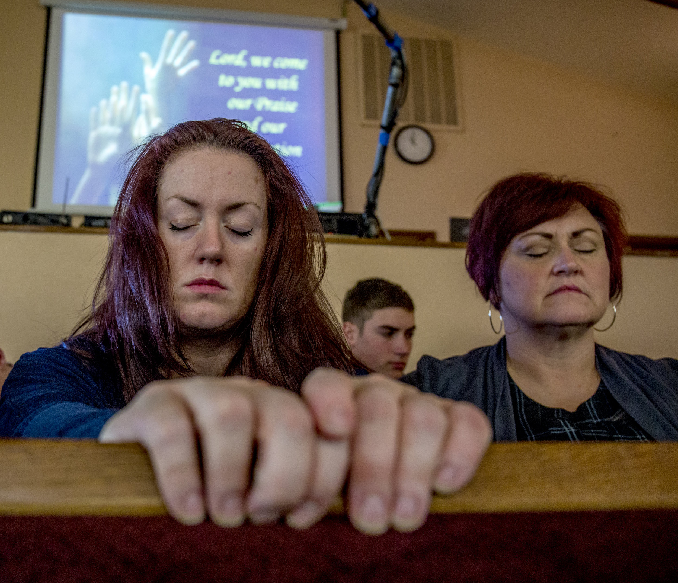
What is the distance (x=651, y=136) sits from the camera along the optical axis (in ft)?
13.2

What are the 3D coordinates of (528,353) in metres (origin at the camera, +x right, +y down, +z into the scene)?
(0.36, 0.12, 1.11)

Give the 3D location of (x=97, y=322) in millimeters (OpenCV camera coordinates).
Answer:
(-368, 46, 891)

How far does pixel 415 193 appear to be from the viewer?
3.71 meters

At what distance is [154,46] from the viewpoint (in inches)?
142

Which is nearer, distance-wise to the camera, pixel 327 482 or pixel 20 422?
pixel 327 482

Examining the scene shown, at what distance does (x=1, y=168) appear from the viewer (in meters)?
3.37

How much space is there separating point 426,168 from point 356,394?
3.65 meters

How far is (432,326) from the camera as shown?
1.58 meters

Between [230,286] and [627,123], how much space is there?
158 inches

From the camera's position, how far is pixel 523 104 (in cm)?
397

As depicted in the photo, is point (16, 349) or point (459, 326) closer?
point (16, 349)

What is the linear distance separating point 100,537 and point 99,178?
3.47 metres

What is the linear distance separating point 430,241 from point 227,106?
2452 mm

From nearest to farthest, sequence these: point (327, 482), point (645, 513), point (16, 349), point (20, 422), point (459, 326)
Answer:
point (327, 482) → point (645, 513) → point (20, 422) → point (16, 349) → point (459, 326)

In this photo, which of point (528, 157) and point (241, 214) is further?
point (528, 157)

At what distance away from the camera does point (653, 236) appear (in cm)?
381

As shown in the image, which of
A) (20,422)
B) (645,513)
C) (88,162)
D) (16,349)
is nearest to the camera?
(645,513)

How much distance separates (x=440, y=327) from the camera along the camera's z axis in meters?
1.58

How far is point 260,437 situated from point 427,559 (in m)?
0.13

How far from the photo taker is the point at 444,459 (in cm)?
25

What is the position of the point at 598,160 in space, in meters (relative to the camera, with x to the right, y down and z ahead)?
(1.75, -0.88, 3.94)

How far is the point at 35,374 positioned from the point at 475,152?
3600mm
